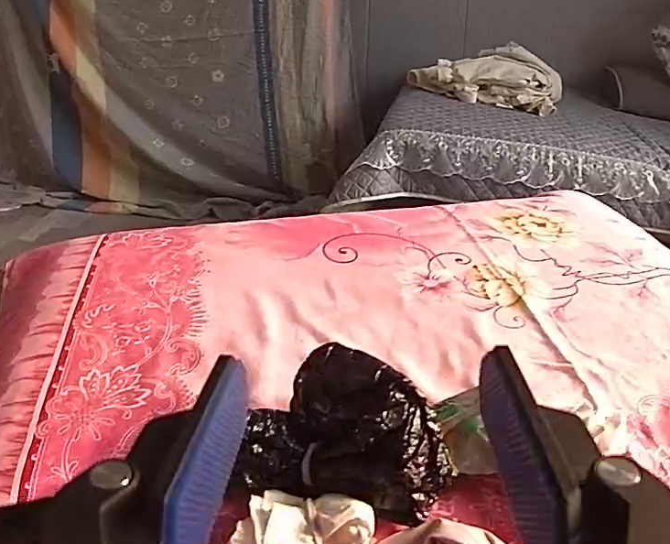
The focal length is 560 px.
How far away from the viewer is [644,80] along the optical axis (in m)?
1.79

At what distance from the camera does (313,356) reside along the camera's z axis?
360mm

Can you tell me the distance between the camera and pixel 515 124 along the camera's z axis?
4.979 ft

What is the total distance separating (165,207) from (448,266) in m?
1.69

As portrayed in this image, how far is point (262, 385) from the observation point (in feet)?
1.36

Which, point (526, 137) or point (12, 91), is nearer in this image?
point (526, 137)

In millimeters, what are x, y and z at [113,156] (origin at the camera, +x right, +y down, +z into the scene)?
(-869, -436, 2044)

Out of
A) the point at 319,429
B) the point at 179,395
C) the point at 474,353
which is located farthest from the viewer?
the point at 474,353

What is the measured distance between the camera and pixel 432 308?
0.51m

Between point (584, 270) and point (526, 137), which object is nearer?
point (584, 270)

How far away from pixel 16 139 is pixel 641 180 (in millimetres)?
2342

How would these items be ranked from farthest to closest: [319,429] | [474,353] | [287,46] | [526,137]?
1. [287,46]
2. [526,137]
3. [474,353]
4. [319,429]

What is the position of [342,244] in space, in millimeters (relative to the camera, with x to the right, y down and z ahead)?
(8, -29, 614)

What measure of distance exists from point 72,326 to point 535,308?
0.42 metres

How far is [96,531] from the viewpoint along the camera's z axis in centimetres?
6.8

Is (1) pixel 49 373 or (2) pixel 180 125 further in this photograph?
(2) pixel 180 125

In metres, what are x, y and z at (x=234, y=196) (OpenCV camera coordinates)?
(-0.368, -0.273, 2.031)

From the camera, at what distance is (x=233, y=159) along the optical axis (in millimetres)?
1972

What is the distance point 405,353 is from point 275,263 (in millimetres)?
186

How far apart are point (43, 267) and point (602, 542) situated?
24.76 inches

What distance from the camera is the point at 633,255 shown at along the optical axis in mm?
580

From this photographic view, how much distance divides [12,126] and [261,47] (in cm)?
120.7

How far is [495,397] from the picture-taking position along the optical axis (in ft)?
0.36
